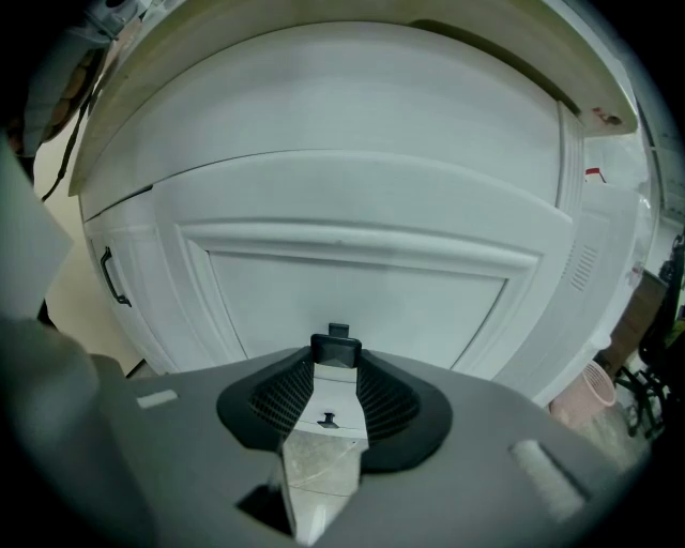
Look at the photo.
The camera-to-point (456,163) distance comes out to ninety millimetres.
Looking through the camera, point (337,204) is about ninety-eight millimetres away.
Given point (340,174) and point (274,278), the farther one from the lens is point (274,278).
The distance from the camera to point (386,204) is ninety-four millimetres.
